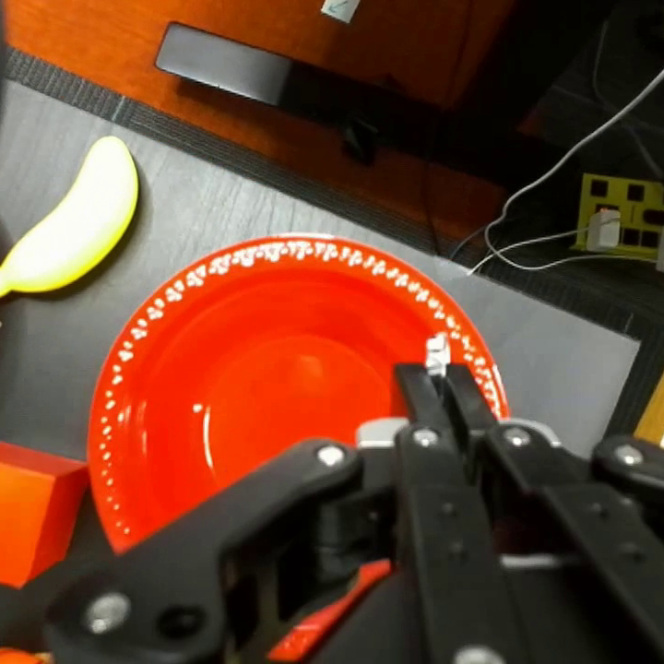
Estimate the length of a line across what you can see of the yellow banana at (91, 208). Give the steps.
True span ≈ 8.5 cm
Edge pixels: (15, 291), (135, 161)
Span in pixels = sqrt((135 - 15)^2 + (291 - 161)^2) = 177 px
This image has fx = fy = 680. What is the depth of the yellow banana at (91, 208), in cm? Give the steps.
Distance = focal length * true span / span in pixels = 680 * 8.5 / 177 = 32.7 cm
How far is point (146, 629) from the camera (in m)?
0.08
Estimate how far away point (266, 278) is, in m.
0.30
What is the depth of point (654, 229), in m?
1.08
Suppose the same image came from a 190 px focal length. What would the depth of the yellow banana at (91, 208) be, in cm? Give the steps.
Distance = focal length * true span / span in pixels = 190 * 8.5 / 177 = 9.1 cm
